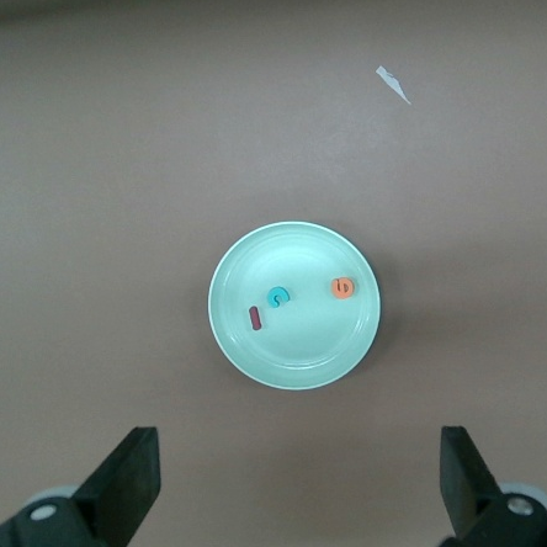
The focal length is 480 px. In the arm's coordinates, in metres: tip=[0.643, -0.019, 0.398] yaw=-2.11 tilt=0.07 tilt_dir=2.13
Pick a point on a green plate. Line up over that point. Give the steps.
Green plate: pixel (303, 356)
Spot straight below the gripper: (334, 257)
Gap right in the picture ≈ -0.038 m
Gap up in the picture ≈ -0.119 m
Picture right, in the arm's axes = (cos(yaw), sin(yaw)) = (cos(-2.11), sin(-2.11)) = (-0.513, -0.858)
Picture up, in the arm's axes = (-sin(yaw), cos(yaw)) = (0.858, -0.513)
Move = gap right · picture right + gap up · picture up = -0.038 · (-0.513, -0.858) + (-0.119) · (0.858, -0.513) = (-0.083, 0.094) m
Goal = tip + move = (0.643, -0.019) + (-0.083, 0.094) = (0.560, 0.075) m
Distance to move = √((-0.083)² + 0.094²) = 0.125 m
Lined up before moving (within 0.02 m)? 0.125 ≥ 0.02, so no
